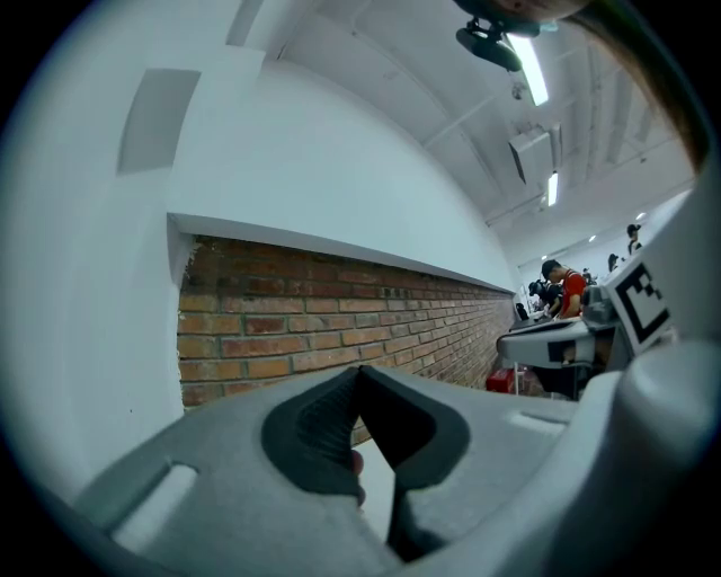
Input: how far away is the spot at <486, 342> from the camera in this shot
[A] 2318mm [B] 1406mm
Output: [B]
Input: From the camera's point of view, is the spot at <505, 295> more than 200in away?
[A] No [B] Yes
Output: [A]
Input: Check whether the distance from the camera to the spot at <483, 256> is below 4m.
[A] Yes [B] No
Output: [A]
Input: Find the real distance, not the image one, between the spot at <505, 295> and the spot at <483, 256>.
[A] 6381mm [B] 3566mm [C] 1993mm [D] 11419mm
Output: [C]
